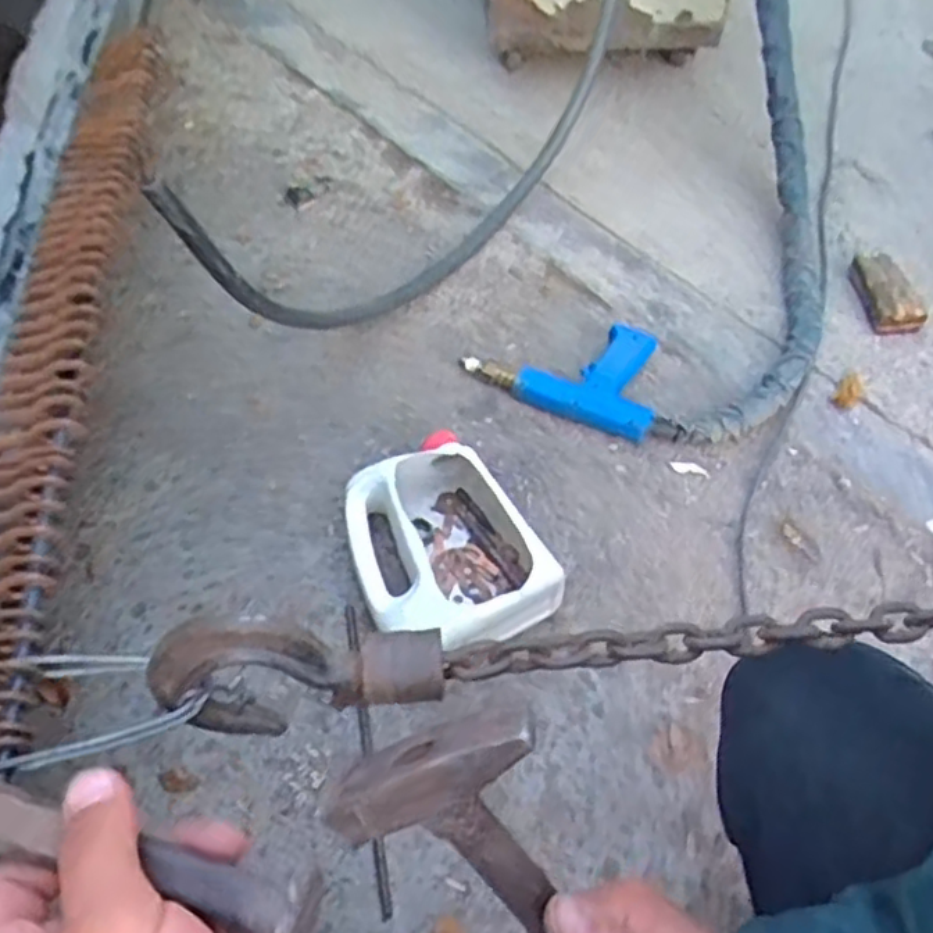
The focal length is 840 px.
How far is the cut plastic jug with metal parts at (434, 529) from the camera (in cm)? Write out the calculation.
Endpoints: (424, 442), (514, 636)
True size: about 22.3 cm
Size in the image = sqrt((514 - 424)^2 + (636 - 442)^2) = 214 px
Distance from the camera = focal length * true size / size in the image = 840 * 22.3 / 214 = 87.5 cm
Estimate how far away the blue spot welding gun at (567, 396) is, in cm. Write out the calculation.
Endpoints: (463, 357), (654, 423)
True size: about 25.2 cm
Size in the image = sqrt((654 - 463)^2 + (423 - 357)^2) = 202 px
Distance from the camera = focal length * true size / size in the image = 840 * 25.2 / 202 = 104.8 cm
